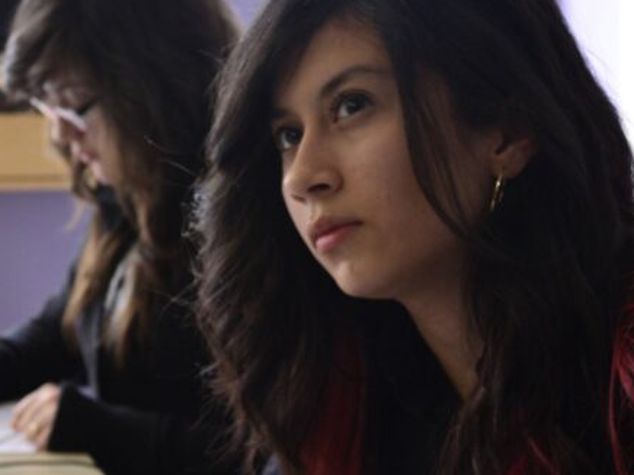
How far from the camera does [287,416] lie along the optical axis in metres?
1.23

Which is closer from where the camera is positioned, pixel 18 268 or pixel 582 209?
pixel 582 209

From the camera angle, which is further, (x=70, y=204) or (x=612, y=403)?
(x=70, y=204)

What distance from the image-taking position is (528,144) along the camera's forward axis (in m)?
1.07

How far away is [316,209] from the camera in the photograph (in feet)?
3.62

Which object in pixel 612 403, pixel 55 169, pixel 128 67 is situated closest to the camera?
pixel 612 403

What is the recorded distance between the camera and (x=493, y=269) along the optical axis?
108 centimetres

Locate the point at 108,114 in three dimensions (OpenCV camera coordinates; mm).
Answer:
(-252, -150, 1832)

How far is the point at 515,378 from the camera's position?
3.44ft

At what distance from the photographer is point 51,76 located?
6.15 ft

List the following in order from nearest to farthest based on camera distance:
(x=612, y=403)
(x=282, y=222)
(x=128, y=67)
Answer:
(x=612, y=403) < (x=282, y=222) < (x=128, y=67)

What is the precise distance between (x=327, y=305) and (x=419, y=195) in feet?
0.73

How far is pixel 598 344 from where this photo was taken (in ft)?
3.33

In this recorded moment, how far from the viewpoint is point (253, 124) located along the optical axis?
120cm

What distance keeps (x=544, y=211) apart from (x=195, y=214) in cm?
41

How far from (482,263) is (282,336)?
0.75 ft

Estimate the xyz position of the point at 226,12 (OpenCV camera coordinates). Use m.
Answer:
(-0.11, -0.28, 1.89)

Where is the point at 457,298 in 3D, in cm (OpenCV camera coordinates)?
(11, 5, 115)

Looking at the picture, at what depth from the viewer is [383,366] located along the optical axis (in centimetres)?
125

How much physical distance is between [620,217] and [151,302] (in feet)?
2.78

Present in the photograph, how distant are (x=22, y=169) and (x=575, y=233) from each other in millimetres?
2469

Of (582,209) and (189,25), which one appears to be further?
(189,25)

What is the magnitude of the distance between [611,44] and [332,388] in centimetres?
150
